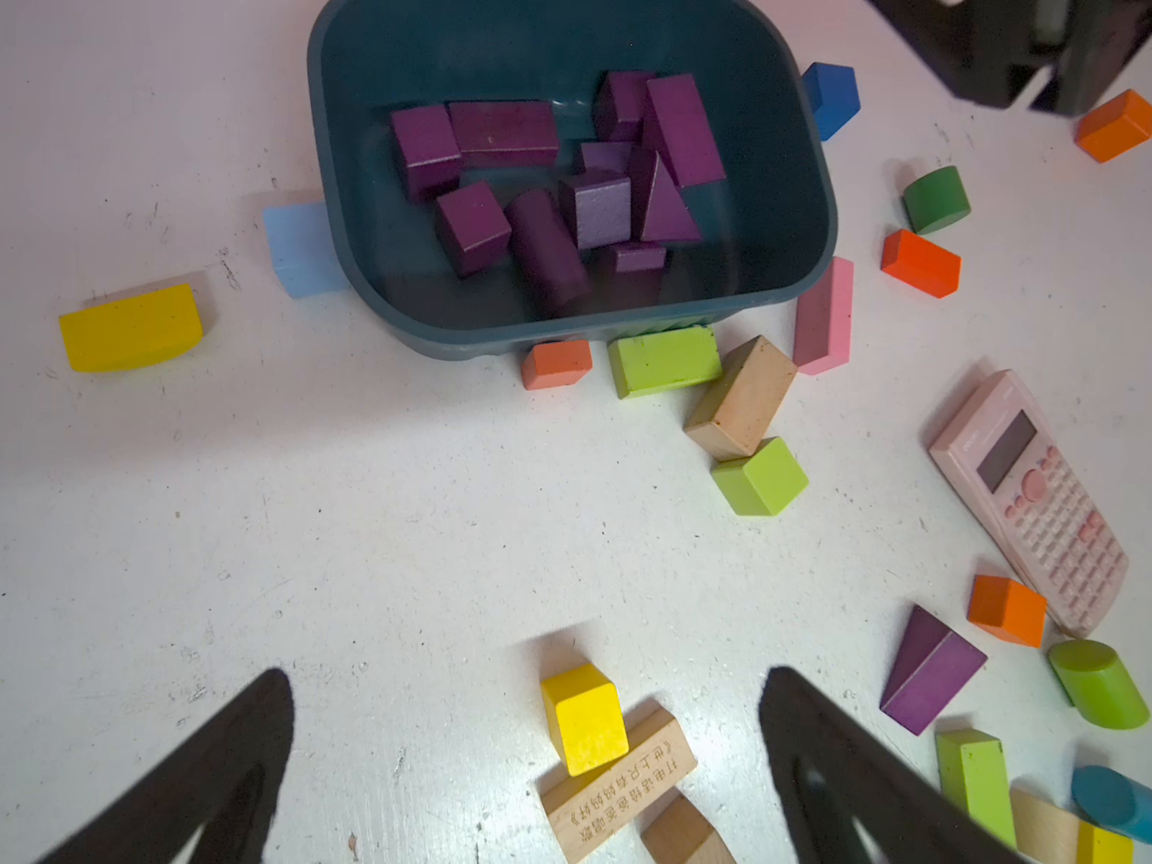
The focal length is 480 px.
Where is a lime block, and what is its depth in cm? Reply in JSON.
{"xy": [662, 361], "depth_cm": 26.6}
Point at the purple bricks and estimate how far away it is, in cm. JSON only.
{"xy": [596, 206], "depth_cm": 24.6}
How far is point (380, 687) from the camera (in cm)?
22.5
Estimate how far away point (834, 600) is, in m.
0.280
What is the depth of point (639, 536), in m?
0.262
